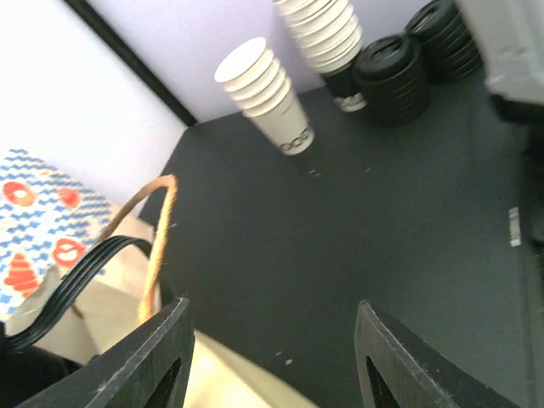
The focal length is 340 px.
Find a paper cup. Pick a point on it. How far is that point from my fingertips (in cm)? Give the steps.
Where the fingertips would meet: at (275, 321), depth ~ 9.6 cm
Paper cup: at (284, 123), depth ~ 52.8 cm
Ahead = object depth - fingertip depth = 52.8 - 9.6 = 43.2 cm
Right of the fingertips ~ 1.7 cm
Down from the fingertips ~ -16.4 cm
Distance = sqrt(ahead**2 + right**2 + down**2) = sqrt(43.2**2 + 1.7**2 + (-16.4)**2) = 46.2 cm
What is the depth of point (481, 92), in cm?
44.6
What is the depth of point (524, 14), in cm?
17.9
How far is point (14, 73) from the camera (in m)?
0.609
